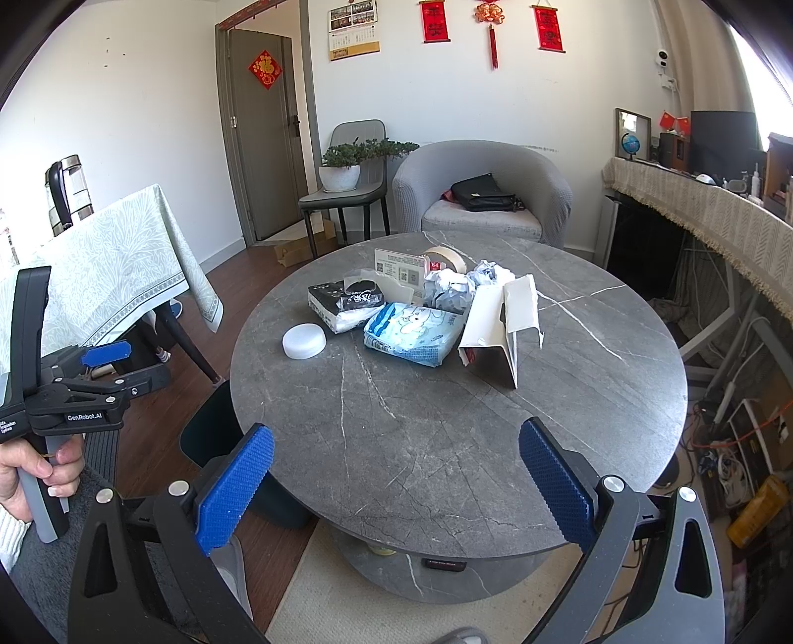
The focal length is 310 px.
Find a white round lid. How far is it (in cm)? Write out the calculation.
Position in the image: (304, 341)
Edge pixels: (283, 348), (324, 334)
Apparent size = √((324 − 283)² + (348 − 334)²) = 43 px
Real size ≈ 3.9 cm
Depth = focal length × real size / apparent size = 310 × 3.9 / 43 = 28.1 cm
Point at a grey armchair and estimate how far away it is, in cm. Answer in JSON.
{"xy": [427, 173], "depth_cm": 120.7}
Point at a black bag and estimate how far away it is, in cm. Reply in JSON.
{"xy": [480, 193], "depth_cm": 123.8}
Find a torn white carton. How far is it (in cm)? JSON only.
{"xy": [485, 329], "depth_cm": 20.8}
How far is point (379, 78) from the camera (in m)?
1.29
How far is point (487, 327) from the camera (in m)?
0.21
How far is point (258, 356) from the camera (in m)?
0.26
